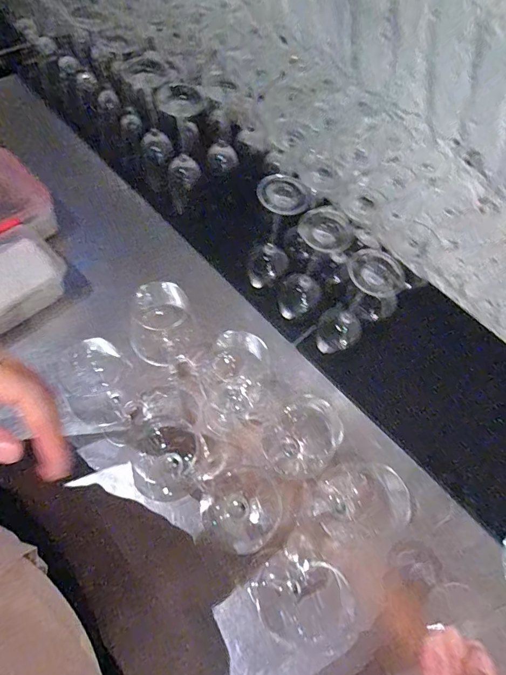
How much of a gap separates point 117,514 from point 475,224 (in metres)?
0.722

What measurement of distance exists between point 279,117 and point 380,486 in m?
0.634

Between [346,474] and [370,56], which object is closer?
[346,474]

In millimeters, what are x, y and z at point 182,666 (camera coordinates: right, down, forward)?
(-85, 396, 468)

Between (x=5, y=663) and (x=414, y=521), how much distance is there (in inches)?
20.28

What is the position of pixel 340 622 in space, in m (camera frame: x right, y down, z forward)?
(0.112, 0.365, 0.498)

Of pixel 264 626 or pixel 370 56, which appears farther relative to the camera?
pixel 370 56

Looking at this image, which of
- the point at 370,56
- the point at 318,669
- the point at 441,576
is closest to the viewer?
the point at 318,669

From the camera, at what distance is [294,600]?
0.505 meters

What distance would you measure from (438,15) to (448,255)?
36.6 centimetres

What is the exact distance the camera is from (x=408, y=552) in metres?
0.539

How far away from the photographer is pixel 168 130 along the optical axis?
664mm

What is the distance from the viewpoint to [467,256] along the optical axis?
2.313 ft

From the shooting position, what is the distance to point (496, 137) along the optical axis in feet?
1.862

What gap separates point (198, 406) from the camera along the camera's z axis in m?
0.601

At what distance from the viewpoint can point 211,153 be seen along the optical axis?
693 millimetres

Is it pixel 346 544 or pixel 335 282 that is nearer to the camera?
pixel 346 544

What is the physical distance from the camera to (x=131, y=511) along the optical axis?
53.0 centimetres

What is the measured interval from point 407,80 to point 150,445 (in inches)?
27.07

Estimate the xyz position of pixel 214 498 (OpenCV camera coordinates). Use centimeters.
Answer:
(-5.4, 22.5, 54.6)

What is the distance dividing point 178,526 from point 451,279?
0.651 metres

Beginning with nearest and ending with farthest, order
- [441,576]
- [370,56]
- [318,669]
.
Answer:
[318,669]
[441,576]
[370,56]

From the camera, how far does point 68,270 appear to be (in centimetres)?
62.7
